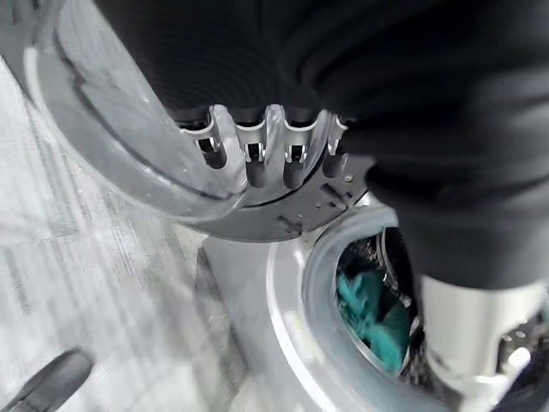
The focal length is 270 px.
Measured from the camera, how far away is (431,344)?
9.5 cm

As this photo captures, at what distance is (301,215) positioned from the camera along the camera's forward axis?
377 millimetres

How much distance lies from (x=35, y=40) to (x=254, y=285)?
1.522 ft

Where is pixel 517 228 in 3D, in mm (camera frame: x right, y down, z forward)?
(53, 2, 60)

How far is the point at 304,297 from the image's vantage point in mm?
473

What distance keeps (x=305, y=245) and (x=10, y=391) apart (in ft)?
1.662

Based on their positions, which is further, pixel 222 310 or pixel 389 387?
pixel 222 310

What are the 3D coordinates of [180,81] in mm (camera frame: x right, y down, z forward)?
(-29, -41, 78)

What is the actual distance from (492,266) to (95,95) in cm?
35.2

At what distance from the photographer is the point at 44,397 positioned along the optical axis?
1.386ft

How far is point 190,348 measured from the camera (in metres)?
0.574

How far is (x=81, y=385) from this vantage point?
45.5 centimetres

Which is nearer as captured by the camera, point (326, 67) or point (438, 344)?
point (326, 67)

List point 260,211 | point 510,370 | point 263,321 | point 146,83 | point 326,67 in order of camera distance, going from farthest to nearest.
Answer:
point 263,321 > point 260,211 > point 146,83 > point 510,370 > point 326,67

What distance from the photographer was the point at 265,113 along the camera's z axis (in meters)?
0.127

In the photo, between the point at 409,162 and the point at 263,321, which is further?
the point at 263,321

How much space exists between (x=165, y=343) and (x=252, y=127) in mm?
559

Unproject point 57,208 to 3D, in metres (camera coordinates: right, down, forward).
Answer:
(-0.423, -0.026, 0.512)

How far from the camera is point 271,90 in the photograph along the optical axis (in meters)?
0.078

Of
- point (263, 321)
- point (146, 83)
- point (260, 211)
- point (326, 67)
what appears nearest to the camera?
point (326, 67)

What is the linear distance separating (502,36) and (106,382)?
639mm

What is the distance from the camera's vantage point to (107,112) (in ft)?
0.947

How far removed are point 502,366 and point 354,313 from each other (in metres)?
0.398
